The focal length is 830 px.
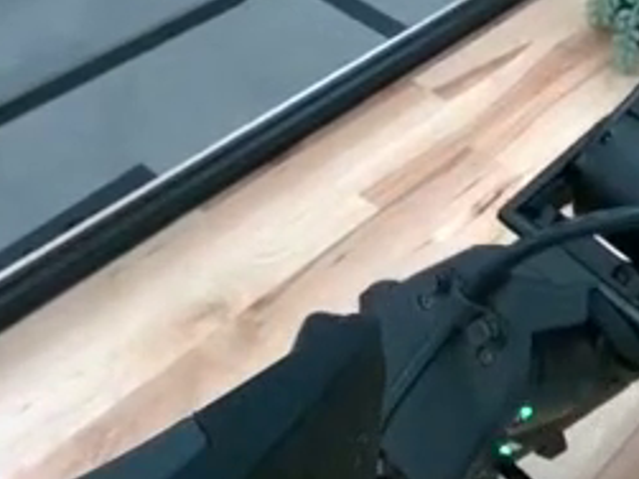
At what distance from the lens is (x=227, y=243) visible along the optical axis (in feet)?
1.902

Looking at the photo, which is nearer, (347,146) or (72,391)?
(72,391)

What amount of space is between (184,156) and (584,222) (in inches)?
67.45

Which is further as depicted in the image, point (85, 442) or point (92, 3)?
point (92, 3)

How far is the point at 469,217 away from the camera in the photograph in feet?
1.856

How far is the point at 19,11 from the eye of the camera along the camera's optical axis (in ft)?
7.859

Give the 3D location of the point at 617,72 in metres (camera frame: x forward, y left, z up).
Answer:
(0.648, -0.246, 0.139)

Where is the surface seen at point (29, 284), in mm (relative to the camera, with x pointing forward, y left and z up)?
(564, 175, -27)

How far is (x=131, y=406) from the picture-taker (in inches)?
20.02

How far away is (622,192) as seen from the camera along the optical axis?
0.283 metres

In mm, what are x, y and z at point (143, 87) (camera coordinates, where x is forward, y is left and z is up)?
(2108, 408, 368)

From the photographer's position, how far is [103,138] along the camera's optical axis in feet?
6.580

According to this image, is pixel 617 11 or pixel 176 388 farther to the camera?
pixel 617 11

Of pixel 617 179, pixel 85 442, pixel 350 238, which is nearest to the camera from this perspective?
pixel 617 179

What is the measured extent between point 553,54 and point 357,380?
0.637 meters

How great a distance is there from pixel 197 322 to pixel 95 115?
5.320 ft

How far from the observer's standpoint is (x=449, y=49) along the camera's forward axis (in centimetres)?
69.4

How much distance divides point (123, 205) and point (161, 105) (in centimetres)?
150.6

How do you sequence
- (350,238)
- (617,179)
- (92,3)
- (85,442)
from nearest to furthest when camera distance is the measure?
(617,179) < (85,442) < (350,238) < (92,3)

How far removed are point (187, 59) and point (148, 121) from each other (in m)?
0.227

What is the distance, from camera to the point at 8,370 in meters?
0.538

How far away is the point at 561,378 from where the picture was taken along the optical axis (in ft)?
0.835

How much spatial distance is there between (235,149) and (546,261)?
382 millimetres
